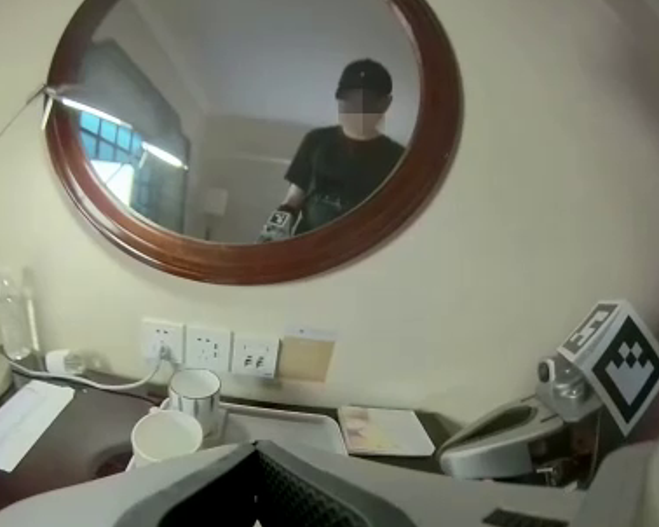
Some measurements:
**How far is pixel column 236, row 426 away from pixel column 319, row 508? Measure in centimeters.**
40.5 centimetres

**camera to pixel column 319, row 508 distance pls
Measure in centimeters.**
5.6 centimetres

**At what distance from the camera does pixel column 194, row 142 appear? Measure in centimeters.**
39.8 centimetres

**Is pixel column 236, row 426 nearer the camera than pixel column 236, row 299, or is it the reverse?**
pixel column 236, row 426

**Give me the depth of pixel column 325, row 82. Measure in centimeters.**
43.4 centimetres

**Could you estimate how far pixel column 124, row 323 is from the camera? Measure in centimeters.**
41.0 centimetres

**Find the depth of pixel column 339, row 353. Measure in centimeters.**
51.5 centimetres

